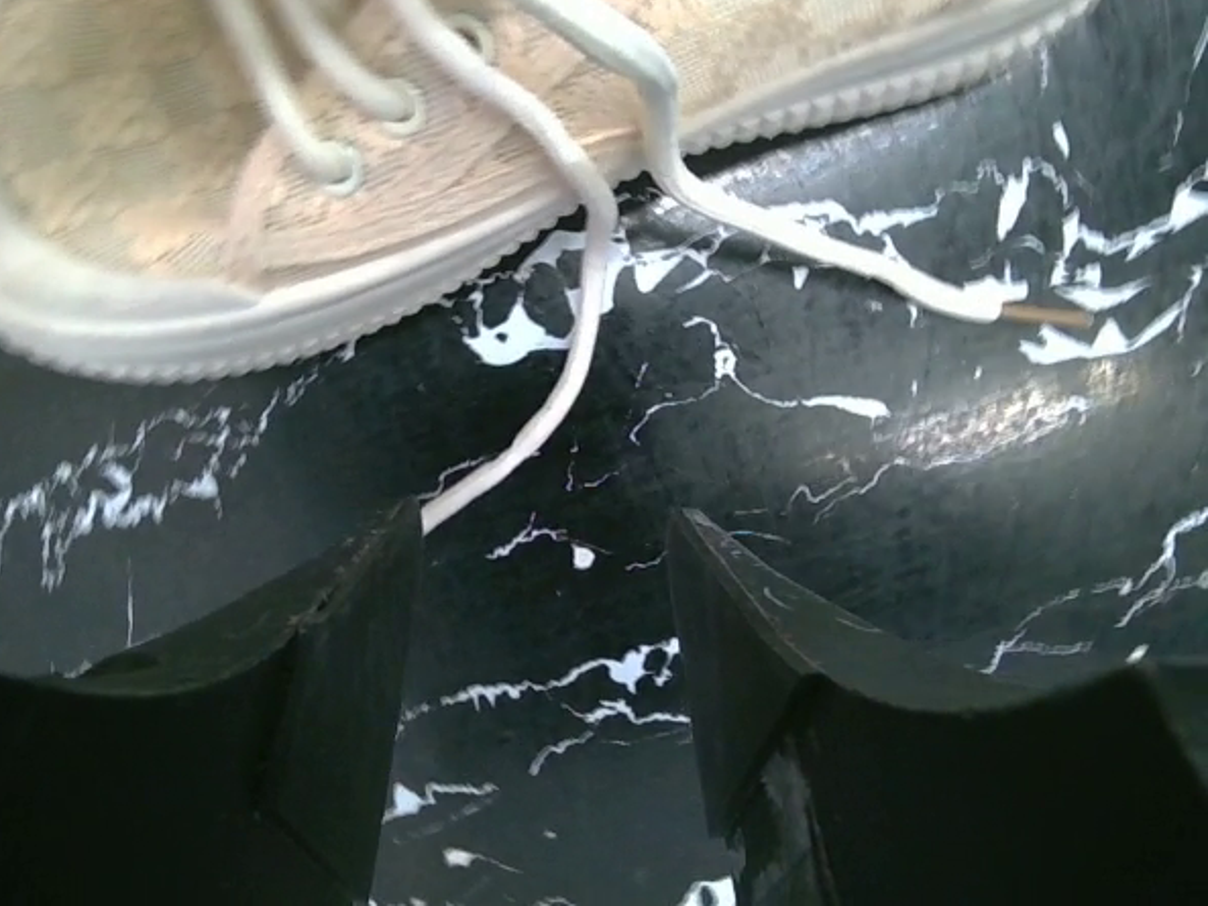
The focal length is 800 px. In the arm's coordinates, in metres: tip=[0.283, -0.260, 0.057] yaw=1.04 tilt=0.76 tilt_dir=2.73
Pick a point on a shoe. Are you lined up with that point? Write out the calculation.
Shoe: pixel (174, 178)
Spot straight below the gripper: (571, 485)
Gap right in the picture ≈ -0.072 m
Gap up in the picture ≈ 0.064 m
Picture right, in the arm's axes = (cos(yaw), sin(yaw)) = (cos(1.04), sin(1.04)) = (0.506, 0.862)
Picture up, in the arm's axes = (-sin(yaw), cos(yaw)) = (-0.862, 0.506)
Move = gap right * picture right + gap up * picture up = -0.072 * (0.506, 0.862) + 0.064 * (-0.862, 0.506) = (-0.092, -0.030) m
Target = tip + move = (0.283, -0.260) + (-0.092, -0.030) = (0.191, -0.290) m
Length of the move = sqrt((-0.092)^2 + (-0.030)^2) = 0.097 m
Lined up (within 0.02 m)? 0.097 >= 0.02, so no
